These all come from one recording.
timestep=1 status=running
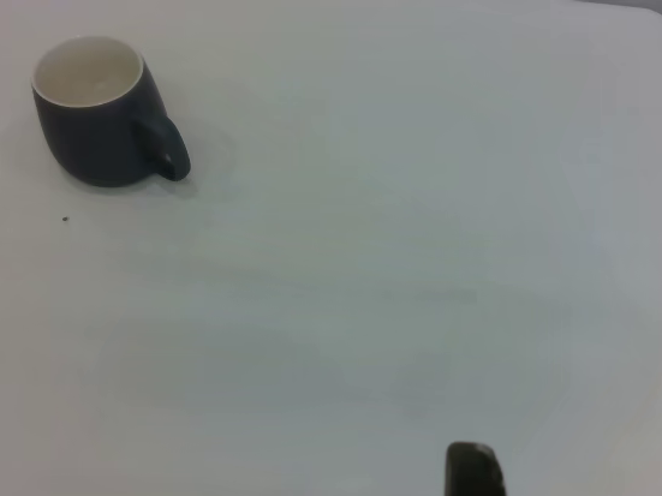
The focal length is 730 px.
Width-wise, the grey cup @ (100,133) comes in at 9 centimetres.
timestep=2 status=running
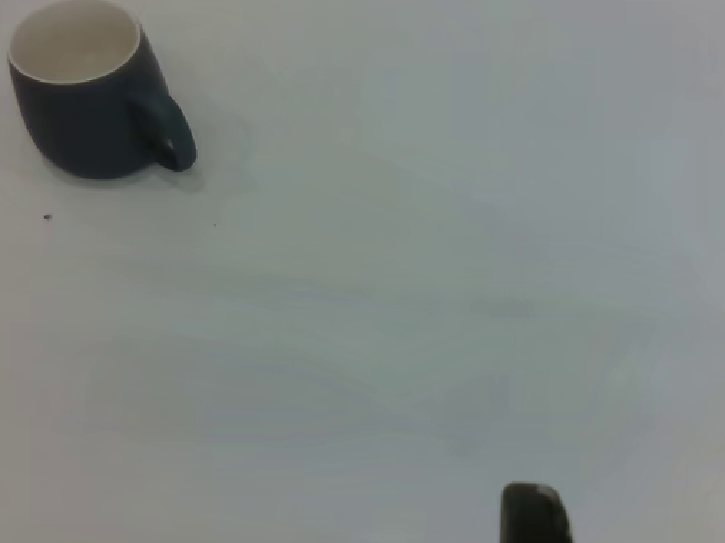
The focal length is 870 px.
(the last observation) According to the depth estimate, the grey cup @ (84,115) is 54 centimetres from the camera.
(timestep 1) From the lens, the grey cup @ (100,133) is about 54 centimetres away.
